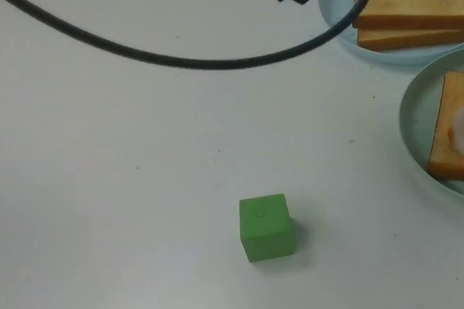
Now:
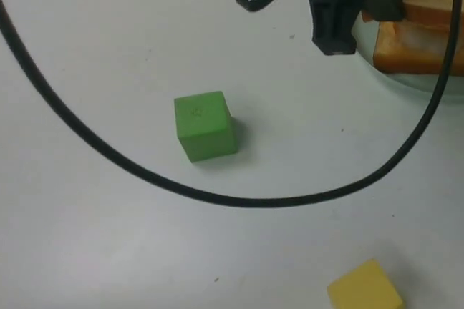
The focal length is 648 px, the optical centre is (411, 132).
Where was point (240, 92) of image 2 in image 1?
[300, 195]
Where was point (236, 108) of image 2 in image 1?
[296, 209]
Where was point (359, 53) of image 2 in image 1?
[414, 160]
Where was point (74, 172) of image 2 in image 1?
[140, 268]
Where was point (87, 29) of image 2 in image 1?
[161, 130]
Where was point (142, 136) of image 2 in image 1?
[205, 236]
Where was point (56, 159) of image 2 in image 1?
[123, 255]
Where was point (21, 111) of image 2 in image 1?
[95, 207]
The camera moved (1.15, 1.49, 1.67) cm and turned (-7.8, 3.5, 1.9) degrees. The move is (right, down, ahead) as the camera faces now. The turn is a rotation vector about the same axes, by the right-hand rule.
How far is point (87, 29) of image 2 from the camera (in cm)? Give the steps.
Same point in image 1: (161, 130)
Lens distortion: small
Without the rotation = (161, 130) rotated by (7.8, -3.5, -1.9) degrees = (110, 49)
Parallax in x = 110 − 87 = 23 px
Pixels from centre = 110 − 411 = -301 px
Depth = (focal length × move right − pixels from centre × move ahead) / parallax = (648 × 1.15 − (-301) × 1.67) / 23 = (745.2 − (-502.67)) / 23 = 1247.87 / 23 = 54.3 cm
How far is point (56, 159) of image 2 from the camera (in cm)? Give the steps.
Same point in image 1: (123, 255)
Lens distortion: small
Without the rotation = (123, 255) rotated by (7.8, -3.5, -1.9) degrees = (83, 178)
Parallax in x = 83 − 56 = 27 px
Pixels from centre = 83 − 411 = -328 px
Depth = (focal length × move right − pixels from centre × move ahead) / parallax = (648 × 1.15 − (-328) × 1.67) / 27 = (745.2 − (-547.76)) / 27 = 1292.96 / 27 = 47.9 cm
